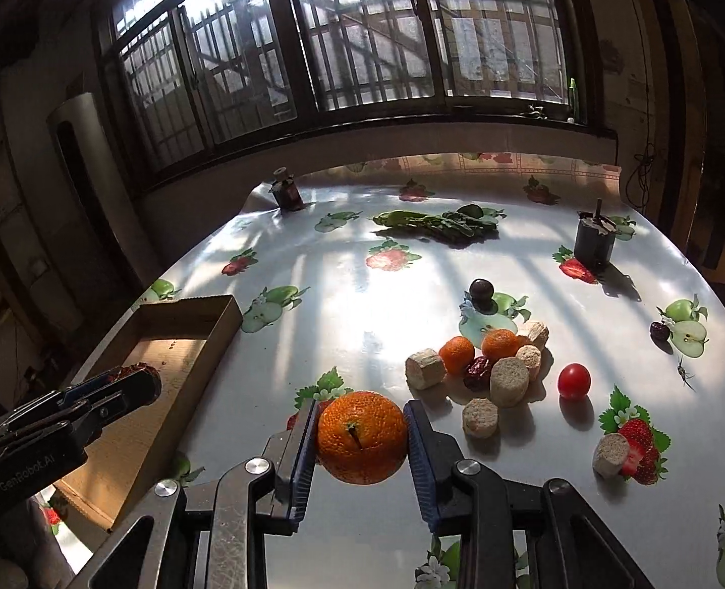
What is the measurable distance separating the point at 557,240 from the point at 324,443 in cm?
44.7

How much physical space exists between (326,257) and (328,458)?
377 mm

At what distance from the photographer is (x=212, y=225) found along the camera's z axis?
161.7 cm

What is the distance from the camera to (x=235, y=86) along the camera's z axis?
1.25 metres

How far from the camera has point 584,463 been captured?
0.15m

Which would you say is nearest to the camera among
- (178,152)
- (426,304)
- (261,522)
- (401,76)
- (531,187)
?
(261,522)

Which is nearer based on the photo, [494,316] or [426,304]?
[494,316]

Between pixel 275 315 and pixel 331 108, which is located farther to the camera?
pixel 331 108

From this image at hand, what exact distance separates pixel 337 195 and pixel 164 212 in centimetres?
154.2

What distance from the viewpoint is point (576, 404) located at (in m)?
0.20

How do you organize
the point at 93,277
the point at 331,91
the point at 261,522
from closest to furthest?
the point at 261,522 < the point at 331,91 < the point at 93,277

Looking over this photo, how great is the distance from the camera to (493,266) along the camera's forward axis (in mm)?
363

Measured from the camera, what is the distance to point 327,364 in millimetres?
283

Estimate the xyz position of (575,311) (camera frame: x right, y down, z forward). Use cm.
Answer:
(22.9, 1.2, 27.7)

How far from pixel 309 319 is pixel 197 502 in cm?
28.4

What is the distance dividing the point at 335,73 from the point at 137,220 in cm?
146.8

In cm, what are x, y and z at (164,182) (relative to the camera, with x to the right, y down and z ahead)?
(-117.9, -71.0, 150.4)

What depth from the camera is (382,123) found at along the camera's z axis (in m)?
1.12

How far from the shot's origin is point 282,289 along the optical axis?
1.321 ft

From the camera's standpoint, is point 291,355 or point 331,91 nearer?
point 291,355

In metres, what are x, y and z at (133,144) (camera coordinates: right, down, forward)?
(-1.505, -1.059, 1.474)

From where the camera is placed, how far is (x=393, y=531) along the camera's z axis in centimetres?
15.3

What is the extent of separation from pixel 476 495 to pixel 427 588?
0.14m
